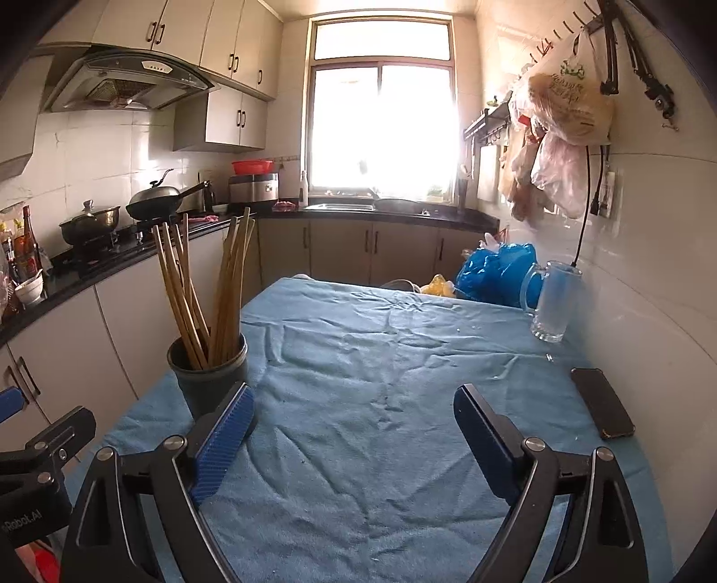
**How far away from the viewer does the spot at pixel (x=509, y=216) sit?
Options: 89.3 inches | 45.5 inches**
45.5 inches

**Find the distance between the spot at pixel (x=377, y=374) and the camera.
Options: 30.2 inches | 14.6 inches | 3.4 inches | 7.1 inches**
14.6 inches

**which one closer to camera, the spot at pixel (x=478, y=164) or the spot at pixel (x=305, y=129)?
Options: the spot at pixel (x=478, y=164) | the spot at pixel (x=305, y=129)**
the spot at pixel (x=478, y=164)

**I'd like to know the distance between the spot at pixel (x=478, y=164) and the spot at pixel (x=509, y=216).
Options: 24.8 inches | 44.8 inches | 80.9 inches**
24.8 inches

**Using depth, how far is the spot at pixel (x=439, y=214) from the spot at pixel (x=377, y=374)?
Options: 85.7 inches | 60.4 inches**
60.4 inches

